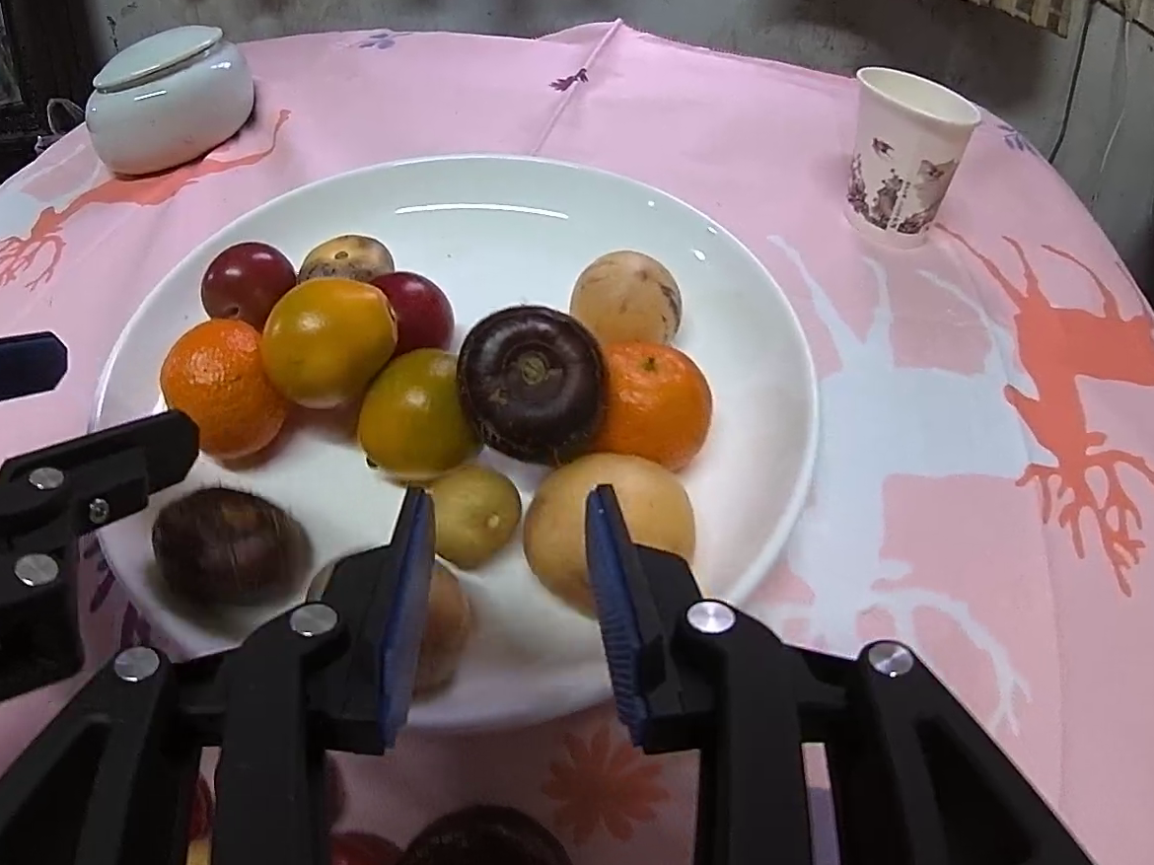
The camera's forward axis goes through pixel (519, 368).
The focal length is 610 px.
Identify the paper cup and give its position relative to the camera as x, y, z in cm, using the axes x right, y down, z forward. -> (18.9, -10.5, 22.7)
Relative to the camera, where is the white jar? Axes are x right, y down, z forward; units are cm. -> (-23.2, -17.4, 34.1)
